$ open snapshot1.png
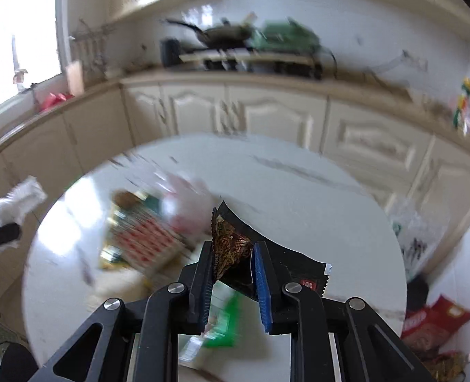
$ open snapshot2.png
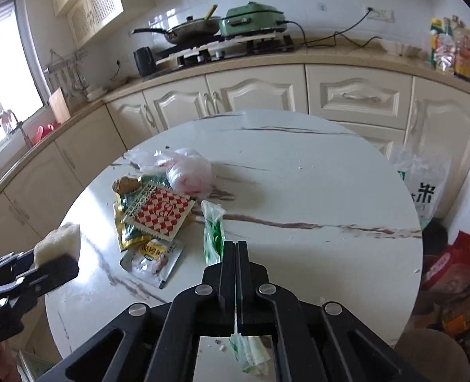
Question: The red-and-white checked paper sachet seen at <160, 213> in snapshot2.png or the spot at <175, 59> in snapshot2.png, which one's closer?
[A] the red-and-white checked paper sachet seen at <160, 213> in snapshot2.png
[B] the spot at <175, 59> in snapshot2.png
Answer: [A] the red-and-white checked paper sachet seen at <160, 213> in snapshot2.png

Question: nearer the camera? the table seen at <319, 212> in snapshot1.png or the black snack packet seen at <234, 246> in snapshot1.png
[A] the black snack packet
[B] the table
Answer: [A] the black snack packet

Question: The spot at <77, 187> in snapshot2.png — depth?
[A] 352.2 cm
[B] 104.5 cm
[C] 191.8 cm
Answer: [B] 104.5 cm

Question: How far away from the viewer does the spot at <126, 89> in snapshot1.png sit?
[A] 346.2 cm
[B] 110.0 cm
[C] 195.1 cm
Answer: [B] 110.0 cm

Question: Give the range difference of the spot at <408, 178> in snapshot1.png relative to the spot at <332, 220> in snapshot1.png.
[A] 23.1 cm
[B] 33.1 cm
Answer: [B] 33.1 cm

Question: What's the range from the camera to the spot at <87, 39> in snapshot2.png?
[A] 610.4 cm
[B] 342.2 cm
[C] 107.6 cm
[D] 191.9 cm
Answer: [C] 107.6 cm

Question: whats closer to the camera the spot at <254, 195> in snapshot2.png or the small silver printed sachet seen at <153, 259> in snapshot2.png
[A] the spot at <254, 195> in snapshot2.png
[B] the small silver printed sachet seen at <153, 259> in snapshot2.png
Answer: [B] the small silver printed sachet seen at <153, 259> in snapshot2.png

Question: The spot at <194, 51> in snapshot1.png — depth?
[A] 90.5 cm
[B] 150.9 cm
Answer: [A] 90.5 cm

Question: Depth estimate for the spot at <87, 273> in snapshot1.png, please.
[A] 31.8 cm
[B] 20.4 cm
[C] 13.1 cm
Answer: [B] 20.4 cm

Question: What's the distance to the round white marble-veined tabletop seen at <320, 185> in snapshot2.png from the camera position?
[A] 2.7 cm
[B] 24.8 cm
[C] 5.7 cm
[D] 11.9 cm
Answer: [B] 24.8 cm

